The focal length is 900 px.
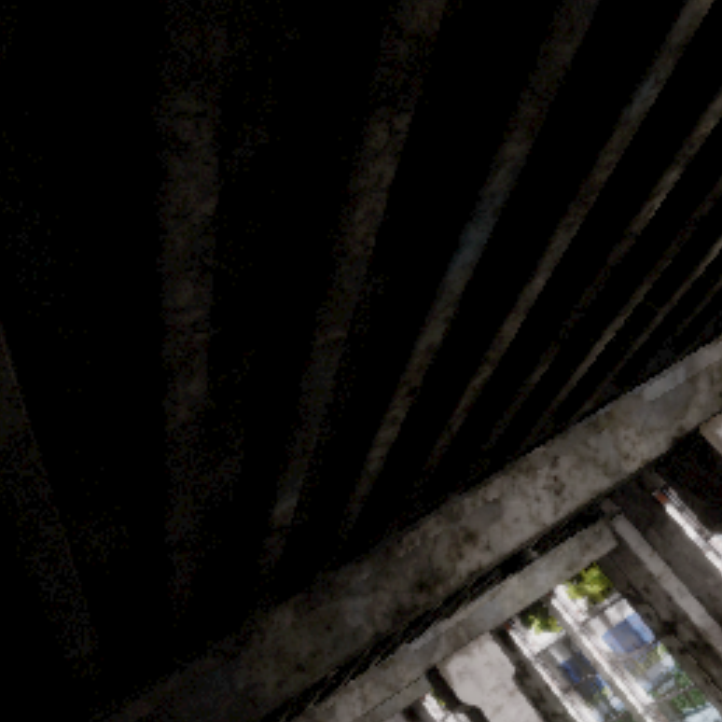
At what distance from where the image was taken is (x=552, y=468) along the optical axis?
5.46m

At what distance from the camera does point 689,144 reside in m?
3.50

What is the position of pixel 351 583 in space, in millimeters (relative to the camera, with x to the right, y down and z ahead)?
(-63, 1240, 4790)

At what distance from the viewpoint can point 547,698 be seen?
1612cm

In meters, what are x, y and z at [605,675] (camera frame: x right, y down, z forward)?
(3.85, 5.11, 14.24)

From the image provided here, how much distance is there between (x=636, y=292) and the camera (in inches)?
184

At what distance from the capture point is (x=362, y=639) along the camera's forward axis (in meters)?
4.75

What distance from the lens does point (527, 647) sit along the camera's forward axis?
1618 centimetres

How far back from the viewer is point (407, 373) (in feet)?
11.6

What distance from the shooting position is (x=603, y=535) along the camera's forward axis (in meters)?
12.1

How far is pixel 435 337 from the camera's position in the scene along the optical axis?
3.41 metres
